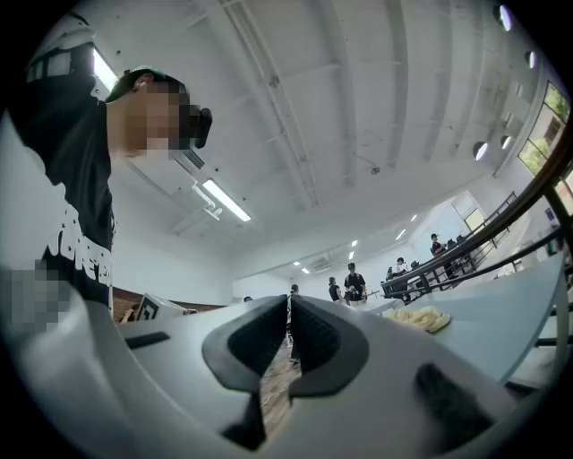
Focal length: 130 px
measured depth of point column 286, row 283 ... 6.61 m
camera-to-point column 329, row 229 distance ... 3.46 m
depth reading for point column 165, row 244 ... 2.26 m
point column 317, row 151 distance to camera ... 2.65 m
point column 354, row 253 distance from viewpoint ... 5.89 m
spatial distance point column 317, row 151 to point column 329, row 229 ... 1.93 m
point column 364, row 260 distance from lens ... 5.78 m
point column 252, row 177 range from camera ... 2.72 m
